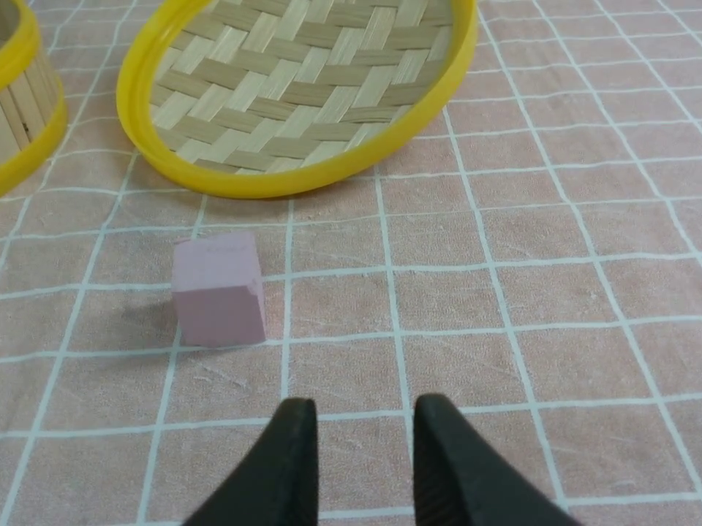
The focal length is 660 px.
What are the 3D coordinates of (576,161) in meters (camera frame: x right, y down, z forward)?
(0.123, -0.056, 0.369)

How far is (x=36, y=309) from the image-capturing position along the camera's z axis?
0.988ft

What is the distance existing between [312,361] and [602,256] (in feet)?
0.47

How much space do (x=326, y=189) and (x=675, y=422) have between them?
0.20 metres

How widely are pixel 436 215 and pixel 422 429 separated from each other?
0.794 feet

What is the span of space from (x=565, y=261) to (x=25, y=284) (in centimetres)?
25.4

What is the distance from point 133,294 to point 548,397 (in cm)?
18.7

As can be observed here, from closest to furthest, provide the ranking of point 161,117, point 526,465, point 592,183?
1. point 526,465
2. point 592,183
3. point 161,117

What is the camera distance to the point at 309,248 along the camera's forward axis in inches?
12.75

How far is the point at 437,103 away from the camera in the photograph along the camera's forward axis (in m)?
0.35

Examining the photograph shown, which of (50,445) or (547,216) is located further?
(547,216)

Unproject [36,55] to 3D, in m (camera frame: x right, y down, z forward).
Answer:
(-0.183, -0.121, 0.386)

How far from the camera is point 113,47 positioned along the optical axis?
19.96 inches

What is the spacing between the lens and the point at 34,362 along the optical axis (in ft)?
0.91

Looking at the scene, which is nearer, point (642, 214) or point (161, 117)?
point (642, 214)

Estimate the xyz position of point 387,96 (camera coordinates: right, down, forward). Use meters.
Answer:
(0.021, -0.094, 0.374)

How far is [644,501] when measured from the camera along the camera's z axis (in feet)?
0.73

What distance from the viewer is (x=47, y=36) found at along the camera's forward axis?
0.53 meters

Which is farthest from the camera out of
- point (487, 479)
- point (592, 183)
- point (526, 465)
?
point (592, 183)

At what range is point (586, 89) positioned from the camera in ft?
1.40

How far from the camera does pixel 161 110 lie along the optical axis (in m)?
0.41

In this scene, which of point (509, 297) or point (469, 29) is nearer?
point (509, 297)

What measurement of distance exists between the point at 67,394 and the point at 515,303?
19.1 centimetres
